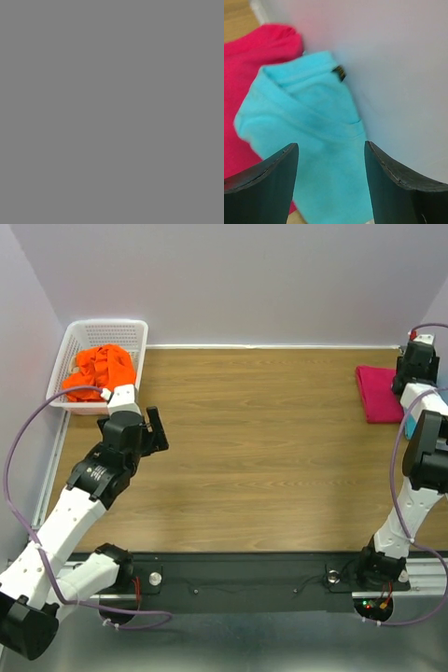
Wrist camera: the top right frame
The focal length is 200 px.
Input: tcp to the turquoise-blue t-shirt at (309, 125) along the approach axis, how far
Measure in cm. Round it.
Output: 6cm
